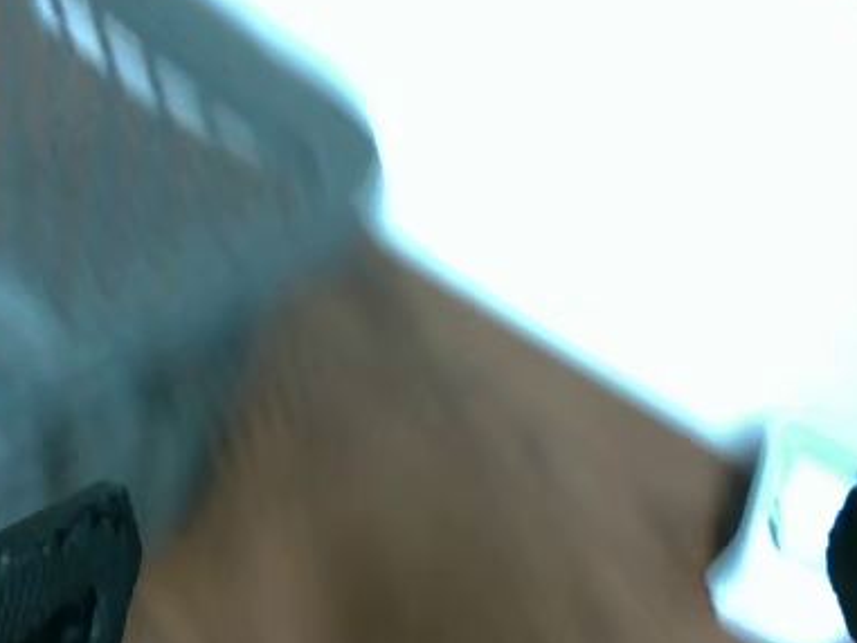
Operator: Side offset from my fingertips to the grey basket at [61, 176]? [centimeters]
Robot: 22 centimeters left
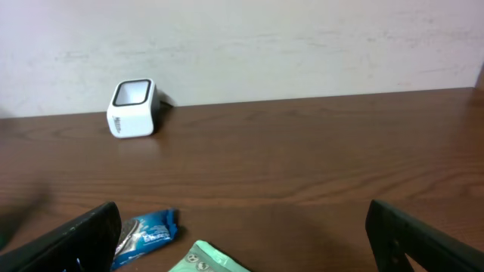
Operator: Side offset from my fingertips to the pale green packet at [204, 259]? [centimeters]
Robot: 4 centimeters left
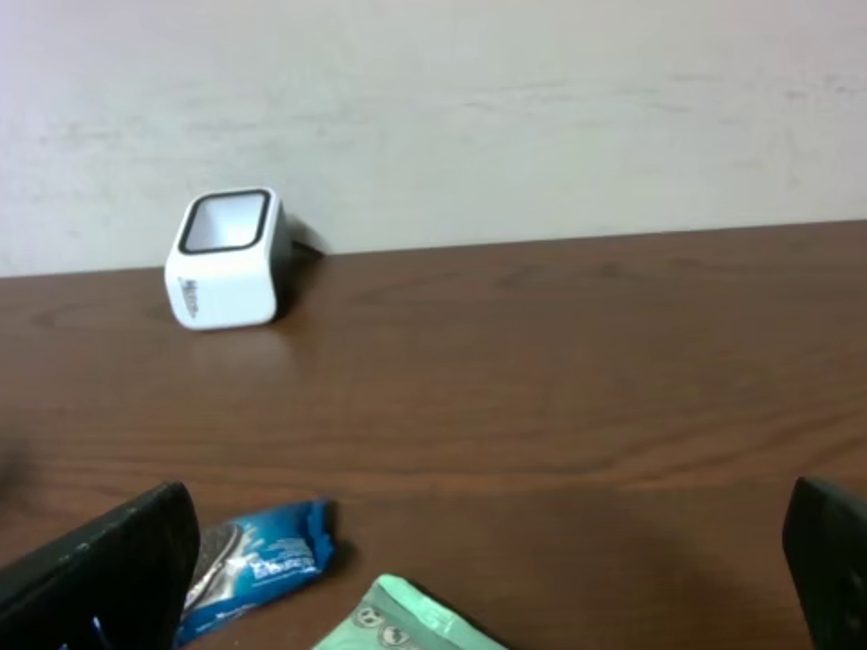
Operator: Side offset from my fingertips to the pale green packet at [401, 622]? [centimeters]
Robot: 3 centimeters left
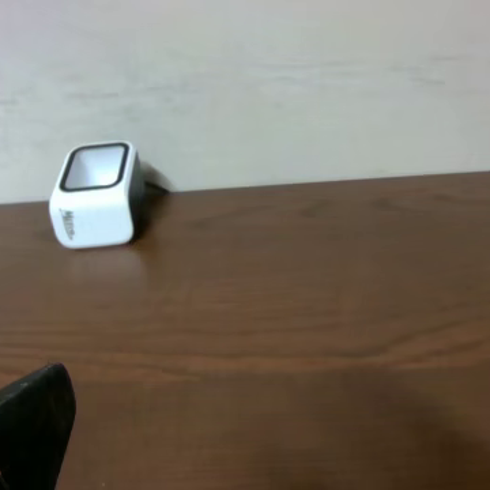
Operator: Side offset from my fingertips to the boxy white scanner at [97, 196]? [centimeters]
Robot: 21 centimeters left
